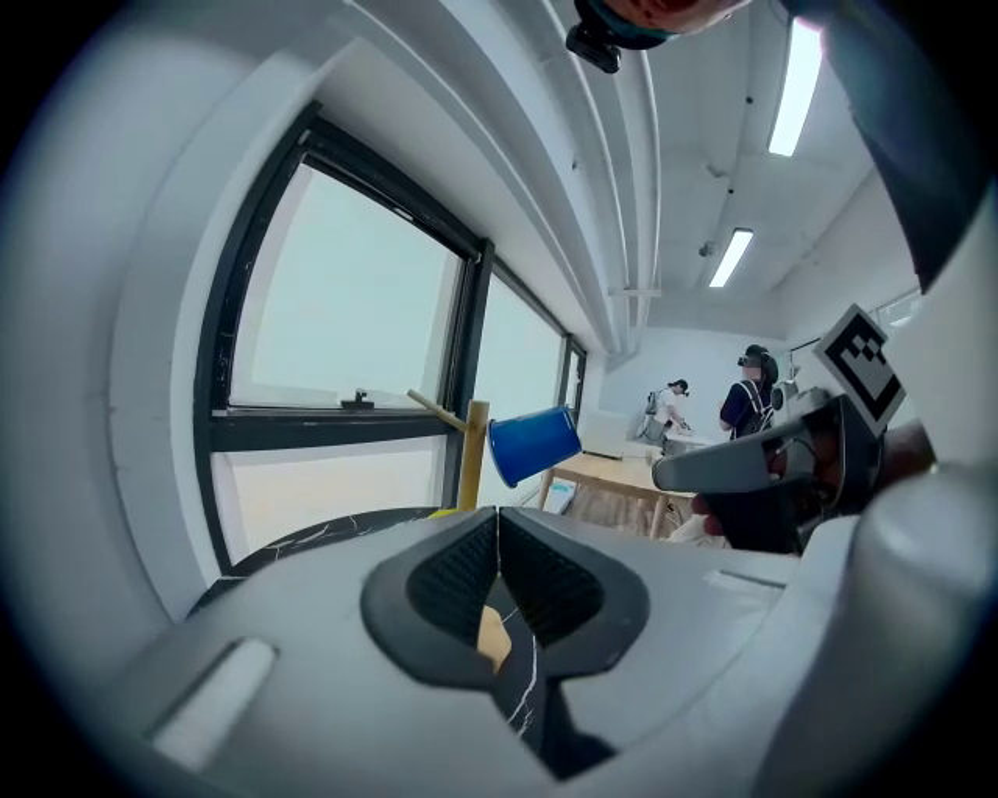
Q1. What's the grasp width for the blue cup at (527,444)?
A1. Edge to edge, the blue cup at (527,444) spans 5.3 cm.

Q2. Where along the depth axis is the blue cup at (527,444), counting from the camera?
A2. Looking through the camera, the blue cup at (527,444) is about 20.3 cm away.

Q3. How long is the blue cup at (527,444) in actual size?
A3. The length of the blue cup at (527,444) is about 7.5 cm.

